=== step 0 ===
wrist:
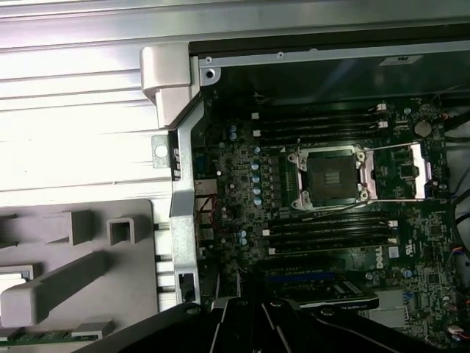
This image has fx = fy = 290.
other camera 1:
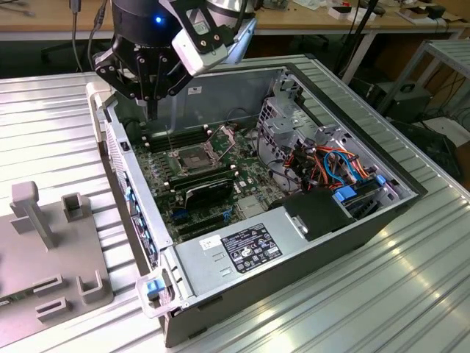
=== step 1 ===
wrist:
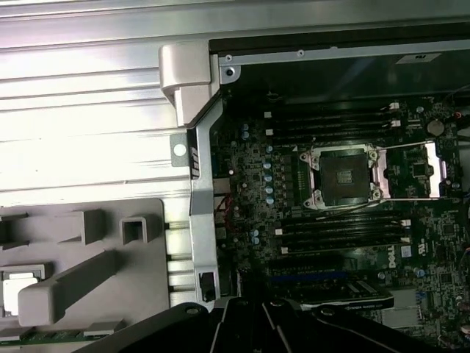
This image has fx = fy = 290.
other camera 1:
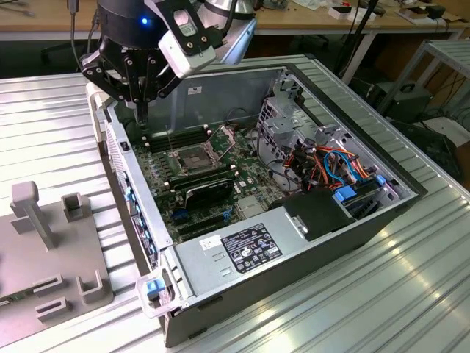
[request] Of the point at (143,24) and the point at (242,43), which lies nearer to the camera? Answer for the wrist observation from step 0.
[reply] the point at (242,43)
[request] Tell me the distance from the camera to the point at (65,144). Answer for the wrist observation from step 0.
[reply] 369 mm
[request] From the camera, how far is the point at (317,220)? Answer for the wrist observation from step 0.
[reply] 346 mm
